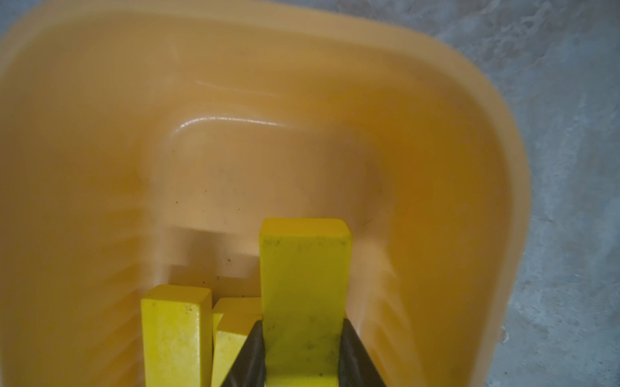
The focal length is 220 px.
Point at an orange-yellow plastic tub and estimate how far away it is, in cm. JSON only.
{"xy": [190, 118], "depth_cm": 11.5}
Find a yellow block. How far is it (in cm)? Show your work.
Position in the image: (289, 316)
Opposite edges: (262, 302), (345, 302)
Span in the image = 345 - 262 = 83 px
Real span ≈ 2.9 cm
Distance = focal length × real span / span in the image = 220 × 2.9 / 83 = 7.7 cm
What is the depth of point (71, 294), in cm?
9.3
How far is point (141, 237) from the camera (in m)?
0.125
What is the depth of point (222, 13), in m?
0.057
